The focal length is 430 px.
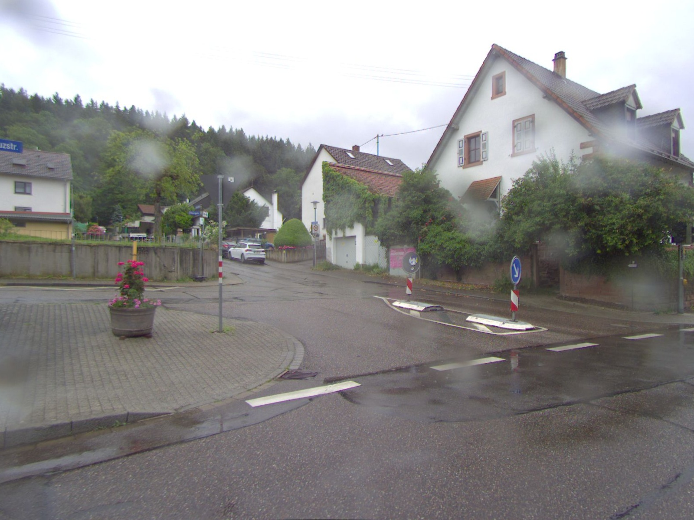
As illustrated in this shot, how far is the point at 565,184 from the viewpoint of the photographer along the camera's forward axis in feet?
49.8

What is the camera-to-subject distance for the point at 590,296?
16.3 m

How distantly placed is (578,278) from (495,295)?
25.9 feet

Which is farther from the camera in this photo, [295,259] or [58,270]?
[295,259]

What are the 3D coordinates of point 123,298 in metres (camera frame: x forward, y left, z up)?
(7.22, 3.89, -0.64)

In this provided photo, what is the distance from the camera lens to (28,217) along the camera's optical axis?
1378 inches

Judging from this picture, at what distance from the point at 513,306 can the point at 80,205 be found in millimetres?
81141

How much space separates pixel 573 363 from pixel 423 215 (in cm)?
955

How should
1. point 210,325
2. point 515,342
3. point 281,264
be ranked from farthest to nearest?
1. point 281,264
2. point 515,342
3. point 210,325

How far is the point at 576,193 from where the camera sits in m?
14.8

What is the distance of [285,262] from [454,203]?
13.6 meters

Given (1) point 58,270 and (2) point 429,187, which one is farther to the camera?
(2) point 429,187

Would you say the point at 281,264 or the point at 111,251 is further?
the point at 281,264

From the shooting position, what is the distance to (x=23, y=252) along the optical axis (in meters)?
14.0

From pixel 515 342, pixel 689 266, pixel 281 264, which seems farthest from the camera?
pixel 281 264

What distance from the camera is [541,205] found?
15641 mm

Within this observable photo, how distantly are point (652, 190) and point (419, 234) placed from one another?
31.9ft

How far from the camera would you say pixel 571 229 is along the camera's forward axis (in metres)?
14.8

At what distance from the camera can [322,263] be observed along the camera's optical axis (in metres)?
28.3

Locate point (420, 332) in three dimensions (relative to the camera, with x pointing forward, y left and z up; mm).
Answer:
(13144, -2234, -2112)

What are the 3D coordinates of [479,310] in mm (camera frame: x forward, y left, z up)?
(11200, -3406, -1254)

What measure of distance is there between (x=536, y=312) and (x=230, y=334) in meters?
7.14

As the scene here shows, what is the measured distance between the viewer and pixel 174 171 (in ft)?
79.9
